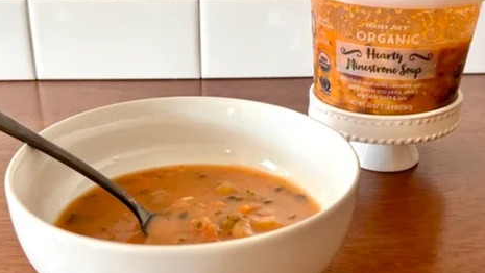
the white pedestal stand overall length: 0.09 m
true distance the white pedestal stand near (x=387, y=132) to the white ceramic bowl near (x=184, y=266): 0.21 m
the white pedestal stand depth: 0.67 m
